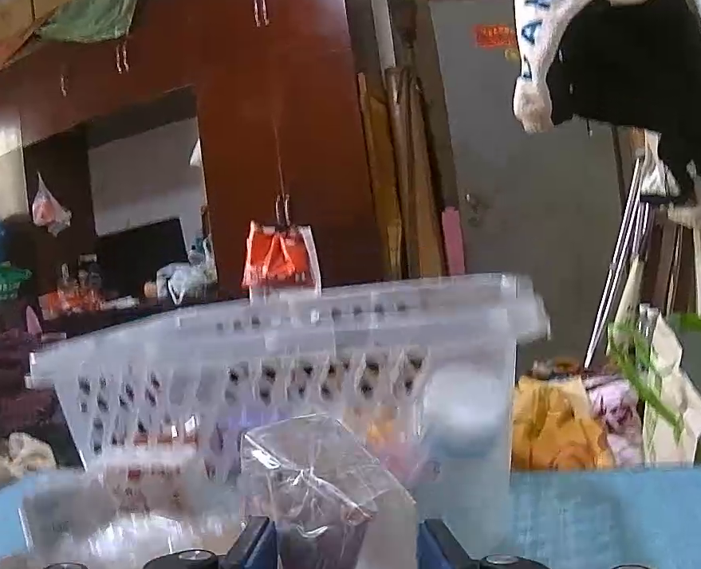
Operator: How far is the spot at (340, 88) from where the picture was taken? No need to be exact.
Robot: 247 cm
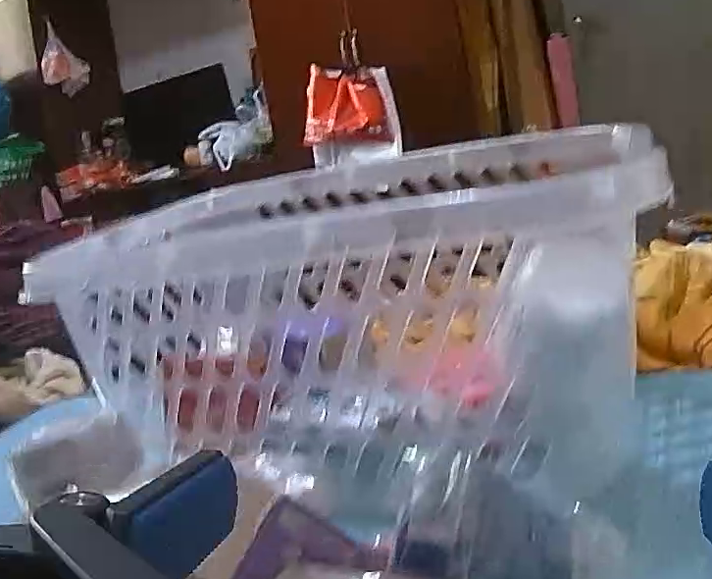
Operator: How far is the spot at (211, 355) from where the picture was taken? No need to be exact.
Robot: 29 cm
